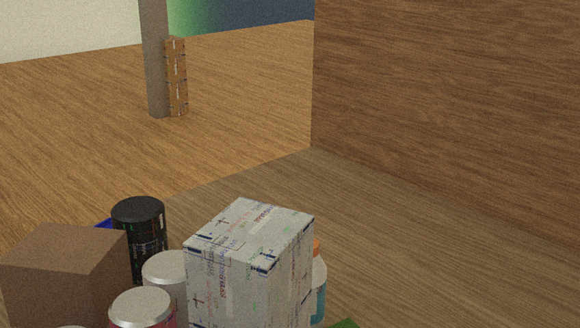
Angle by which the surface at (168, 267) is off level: 0 degrees
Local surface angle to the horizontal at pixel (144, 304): 0 degrees
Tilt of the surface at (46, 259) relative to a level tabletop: 0 degrees
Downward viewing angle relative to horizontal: 24 degrees
